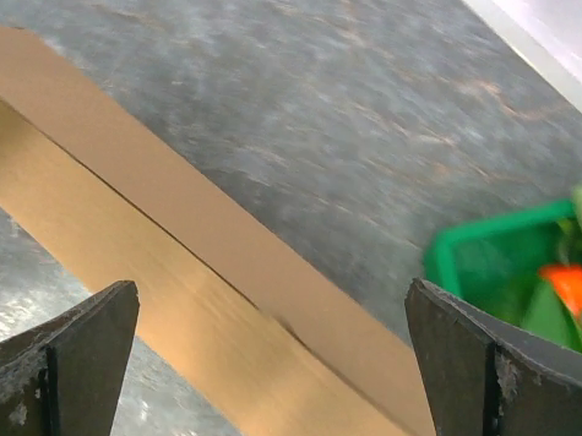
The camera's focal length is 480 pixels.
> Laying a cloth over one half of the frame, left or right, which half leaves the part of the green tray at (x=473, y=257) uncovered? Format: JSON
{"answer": "left"}
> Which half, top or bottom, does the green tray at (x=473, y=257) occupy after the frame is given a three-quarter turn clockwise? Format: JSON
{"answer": "top"}
